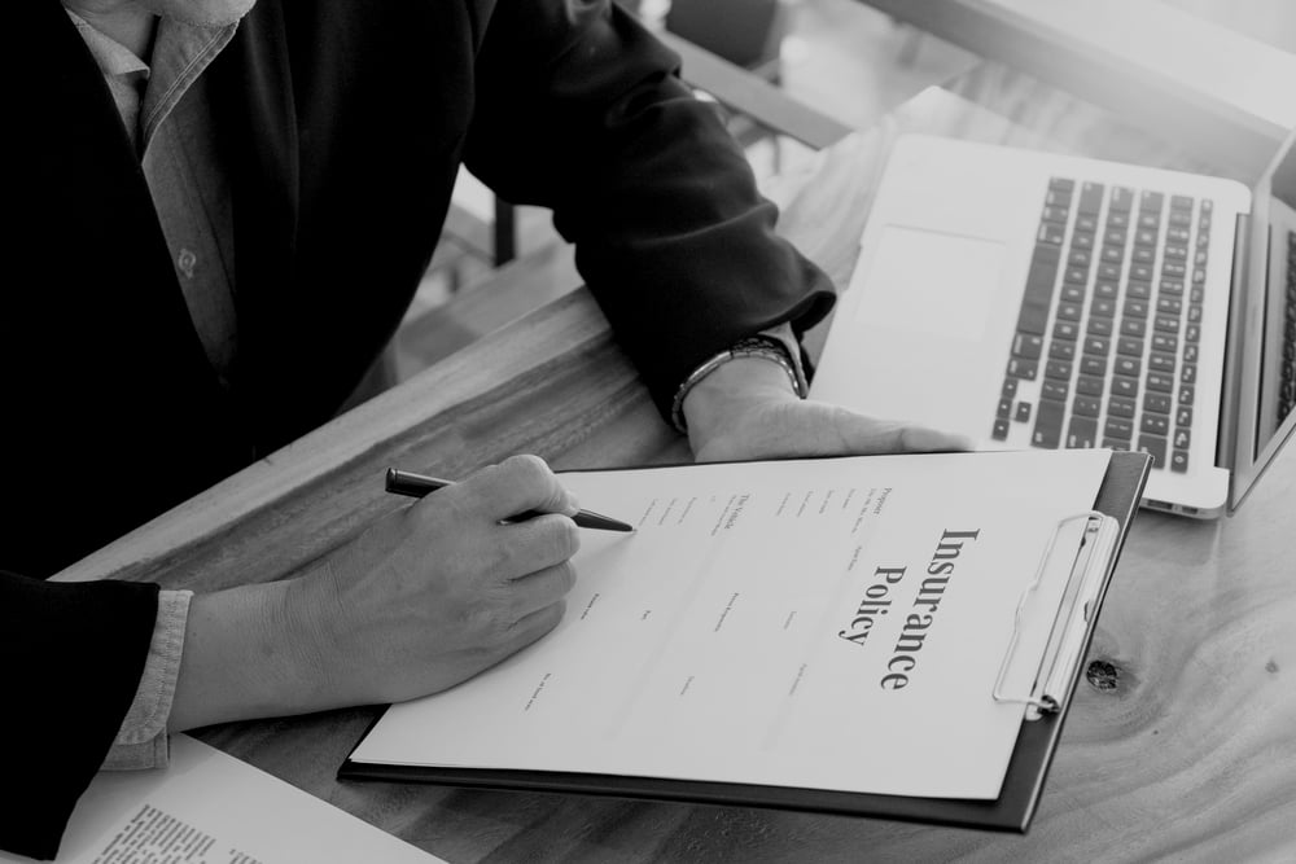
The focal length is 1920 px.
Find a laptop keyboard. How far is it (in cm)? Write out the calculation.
Position in the image: (1110, 323)
Endpoints: (1094, 444), (1130, 188)
Span in the image = √((1130 − 1094)² + (444 − 188)²) = 259 px
Physical span ≈ 14.5 cm
Depth = focal length × physical span / span in the image = 1920 × 14.5 / 259 = 107.5 cm
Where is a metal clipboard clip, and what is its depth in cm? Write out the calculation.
Position in the image: (1065, 617)
Endpoints: (1027, 718), (1102, 513)
Span in the image = √((1102 − 1027)² + (718 − 513)²) = 218 px
Physical span ≈ 9.0 cm
Depth = focal length × physical span / span in the image = 1920 × 9.0 / 218 = 79.3 cm
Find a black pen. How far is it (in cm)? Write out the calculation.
Position in the image: (432, 486)
Endpoints: (388, 478), (631, 530)
Span in the image = √((631 − 388)² + (530 − 478)²) = 249 px
Physical span ≈ 12.0 cm
Depth = focal length × physical span / span in the image = 1920 × 12.0 / 249 = 92.5 cm
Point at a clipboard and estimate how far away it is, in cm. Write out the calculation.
Position in the image: (894, 808)
Endpoints: (337, 776), (1089, 640)
Span in the image = √((1089 − 337)² + (776 − 640)²) = 764 px
Physical span ≈ 31.0 cm
Depth = focal length × physical span / span in the image = 1920 × 31.0 / 764 = 77.9 cm
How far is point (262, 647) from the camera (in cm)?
88.5
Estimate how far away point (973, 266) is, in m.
1.129
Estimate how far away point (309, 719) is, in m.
0.887
